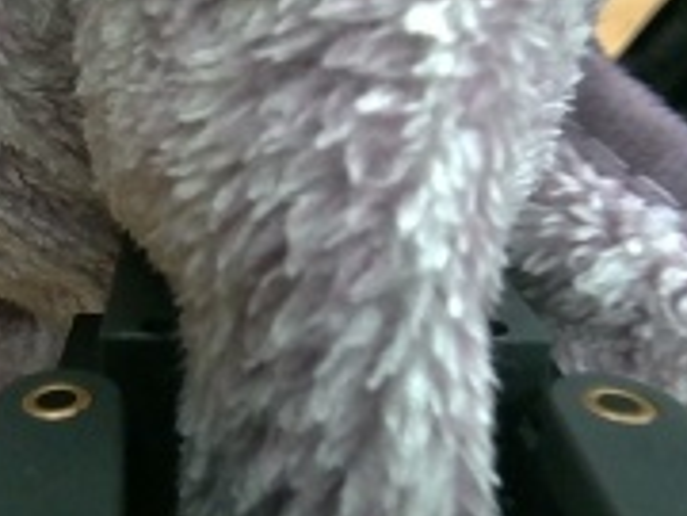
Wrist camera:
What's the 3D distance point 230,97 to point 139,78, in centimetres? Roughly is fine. 1 centimetre
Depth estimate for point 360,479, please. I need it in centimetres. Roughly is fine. 7 centimetres
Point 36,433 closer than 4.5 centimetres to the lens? no
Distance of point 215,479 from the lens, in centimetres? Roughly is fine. 7 centimetres
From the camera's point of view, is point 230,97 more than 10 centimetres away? no
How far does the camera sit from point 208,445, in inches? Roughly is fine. 3 inches
